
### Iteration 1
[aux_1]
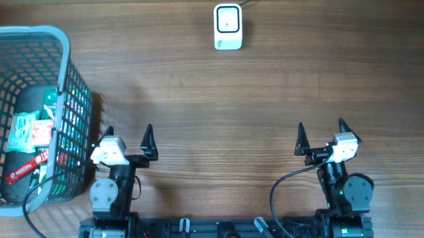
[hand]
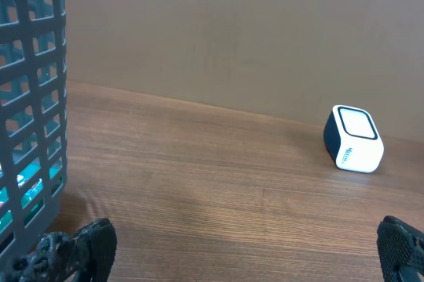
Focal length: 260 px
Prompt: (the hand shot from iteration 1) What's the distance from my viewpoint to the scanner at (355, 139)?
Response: Approximately 18.5in


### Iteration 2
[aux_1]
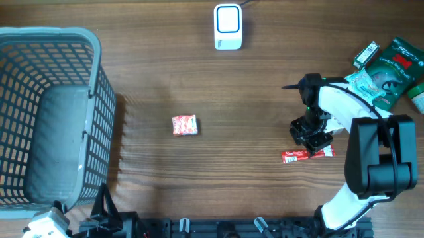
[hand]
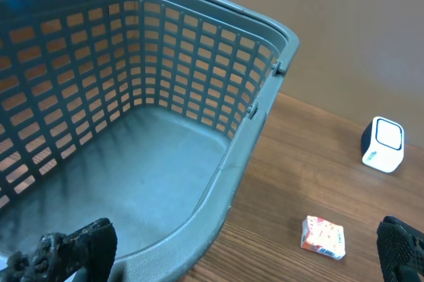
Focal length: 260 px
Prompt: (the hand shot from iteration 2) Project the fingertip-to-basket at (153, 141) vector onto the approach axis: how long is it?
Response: Approximately 14.8in

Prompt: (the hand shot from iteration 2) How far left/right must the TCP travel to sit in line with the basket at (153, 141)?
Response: 7.3in to the left

